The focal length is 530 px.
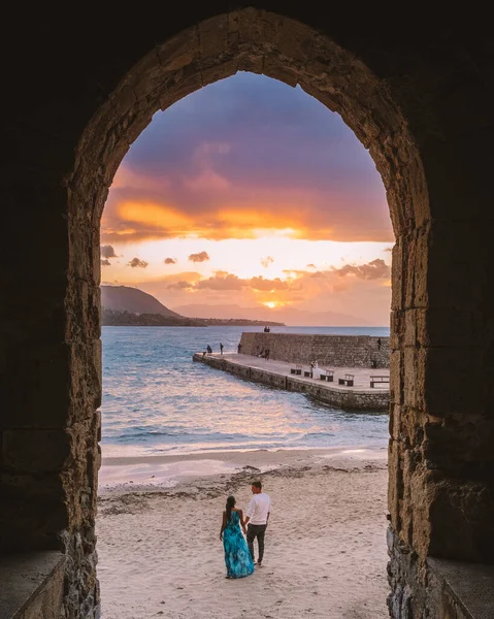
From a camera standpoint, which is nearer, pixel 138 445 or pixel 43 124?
pixel 43 124

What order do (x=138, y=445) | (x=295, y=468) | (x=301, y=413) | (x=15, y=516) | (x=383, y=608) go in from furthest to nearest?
1. (x=301, y=413)
2. (x=138, y=445)
3. (x=295, y=468)
4. (x=383, y=608)
5. (x=15, y=516)

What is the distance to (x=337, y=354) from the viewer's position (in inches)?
1702

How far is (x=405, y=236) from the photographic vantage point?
411 cm

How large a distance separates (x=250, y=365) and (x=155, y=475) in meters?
29.0

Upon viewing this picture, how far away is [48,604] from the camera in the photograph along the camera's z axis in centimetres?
312

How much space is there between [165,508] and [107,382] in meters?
36.4

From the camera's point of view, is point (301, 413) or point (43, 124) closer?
point (43, 124)

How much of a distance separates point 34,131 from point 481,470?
3648mm

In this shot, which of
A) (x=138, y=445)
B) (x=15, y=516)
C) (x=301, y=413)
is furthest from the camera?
(x=301, y=413)

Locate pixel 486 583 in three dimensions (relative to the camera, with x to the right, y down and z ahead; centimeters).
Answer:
(139, 159, 310)

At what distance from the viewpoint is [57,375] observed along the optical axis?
347cm

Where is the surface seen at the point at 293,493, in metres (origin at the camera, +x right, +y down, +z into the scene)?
(1.08, 4.30, 12.47)

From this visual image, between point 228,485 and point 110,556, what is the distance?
4.98m

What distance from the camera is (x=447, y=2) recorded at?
349 cm

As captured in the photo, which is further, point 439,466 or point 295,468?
point 295,468

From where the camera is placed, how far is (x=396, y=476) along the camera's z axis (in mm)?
4020

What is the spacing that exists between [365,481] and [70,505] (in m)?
11.3

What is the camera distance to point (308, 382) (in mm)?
31688

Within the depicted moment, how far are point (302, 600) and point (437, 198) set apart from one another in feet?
17.7

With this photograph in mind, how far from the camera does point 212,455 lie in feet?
57.2

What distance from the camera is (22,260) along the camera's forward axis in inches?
136

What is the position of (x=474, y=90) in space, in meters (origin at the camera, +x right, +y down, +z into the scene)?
(1.49, -1.43, 3.49)
